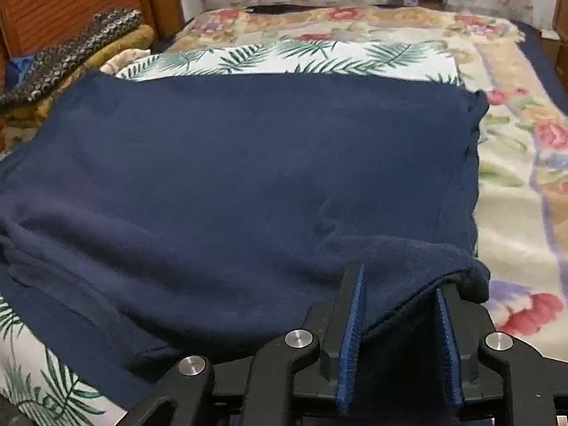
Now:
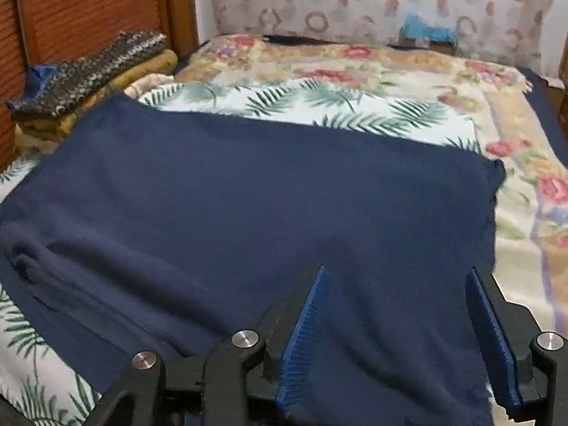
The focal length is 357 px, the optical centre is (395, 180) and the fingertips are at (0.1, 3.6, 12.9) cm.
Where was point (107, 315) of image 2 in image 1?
[73, 284]
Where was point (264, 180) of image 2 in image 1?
[231, 131]
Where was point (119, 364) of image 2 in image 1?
[86, 334]
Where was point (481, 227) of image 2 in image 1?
[461, 158]
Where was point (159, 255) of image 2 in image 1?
[126, 219]
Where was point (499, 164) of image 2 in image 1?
[481, 95]
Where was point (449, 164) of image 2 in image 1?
[427, 97]
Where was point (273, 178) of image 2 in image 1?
[241, 127]
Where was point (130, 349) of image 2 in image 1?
[93, 317]
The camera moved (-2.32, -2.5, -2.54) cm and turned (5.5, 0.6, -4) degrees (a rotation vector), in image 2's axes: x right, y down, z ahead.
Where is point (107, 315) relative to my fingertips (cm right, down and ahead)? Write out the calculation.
Same point in image 1: (73, 284)
Lens distortion: too large to triangulate
Estimated depth ≈ 17.5 cm
Right of the camera ≈ -20.1 cm
Down from the camera ≈ 9.5 cm
Offset = (right, down, depth) - fingertips = (-20.1, 9.5, 17.5) - (0.1, 3.6, 12.9) = (-20.2, 5.9, 4.6) cm
Between the fingers? no
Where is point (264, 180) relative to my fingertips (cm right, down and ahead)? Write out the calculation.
Same point in image 1: (231, 131)
Lens distortion: too large to triangulate
Estimated depth ≈ 31.6 cm
Right of the camera ≈ -12.2 cm
Down from the camera ≈ 0.0 cm
Offset = (right, down, depth) - fingertips = (-12.2, 0.0, 31.6) - (0.1, 3.6, 12.9) = (-12.3, -3.6, 18.7) cm
Between the fingers? no
